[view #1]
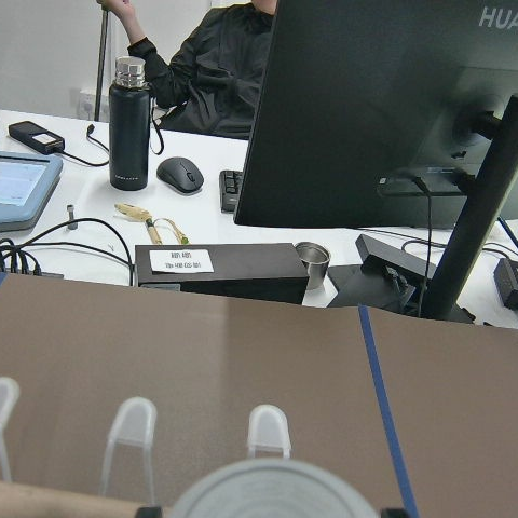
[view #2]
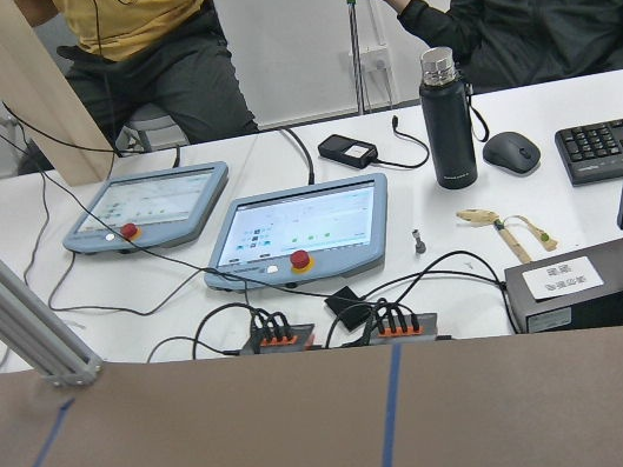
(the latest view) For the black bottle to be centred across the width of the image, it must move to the left.
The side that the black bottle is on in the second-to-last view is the left.
